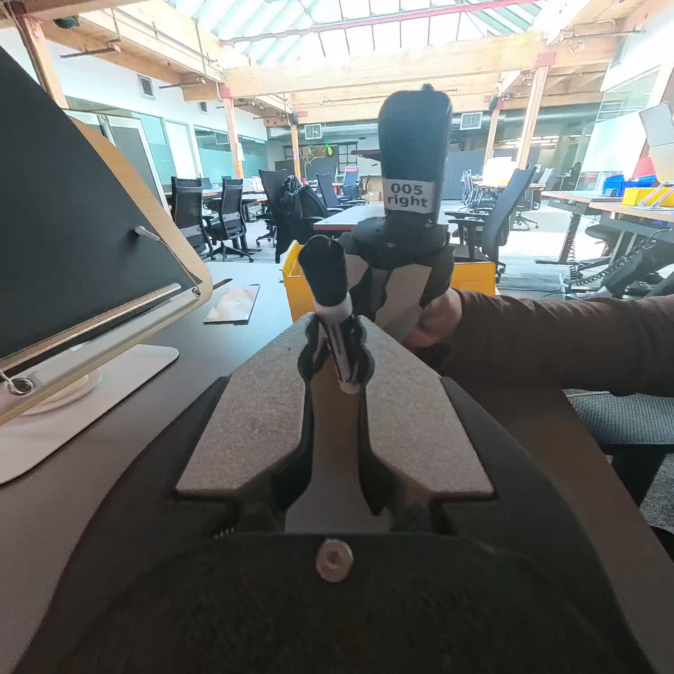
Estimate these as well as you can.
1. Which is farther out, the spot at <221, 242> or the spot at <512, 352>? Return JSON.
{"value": "spot at <221, 242>"}
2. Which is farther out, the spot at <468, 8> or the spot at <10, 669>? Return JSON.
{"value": "spot at <468, 8>"}
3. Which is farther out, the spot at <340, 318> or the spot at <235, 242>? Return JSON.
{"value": "spot at <235, 242>"}
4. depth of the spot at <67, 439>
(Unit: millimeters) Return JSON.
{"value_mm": 275}
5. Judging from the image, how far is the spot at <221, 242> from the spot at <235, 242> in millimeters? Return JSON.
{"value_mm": 356}
